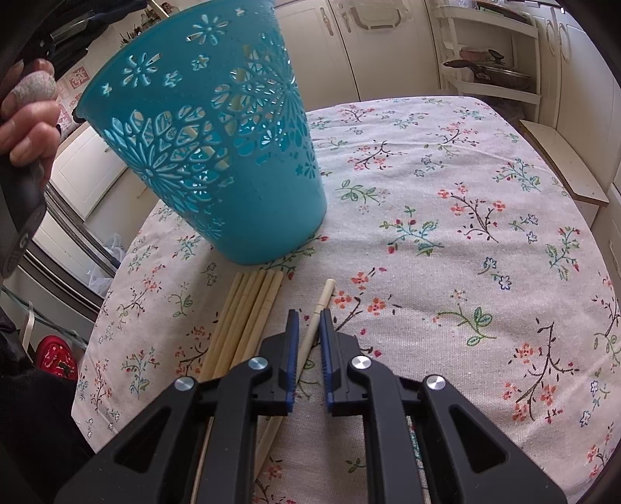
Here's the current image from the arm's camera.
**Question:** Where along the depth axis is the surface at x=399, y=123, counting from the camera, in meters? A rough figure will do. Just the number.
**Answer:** 0.23

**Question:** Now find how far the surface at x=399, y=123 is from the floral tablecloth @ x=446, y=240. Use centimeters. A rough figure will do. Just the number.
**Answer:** 18

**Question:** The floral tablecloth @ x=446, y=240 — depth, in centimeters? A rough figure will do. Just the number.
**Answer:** 13

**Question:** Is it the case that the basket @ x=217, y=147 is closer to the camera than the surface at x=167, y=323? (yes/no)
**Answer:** yes

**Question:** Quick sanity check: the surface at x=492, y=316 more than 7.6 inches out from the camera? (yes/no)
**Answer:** no

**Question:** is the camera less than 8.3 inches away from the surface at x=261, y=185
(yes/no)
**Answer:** yes

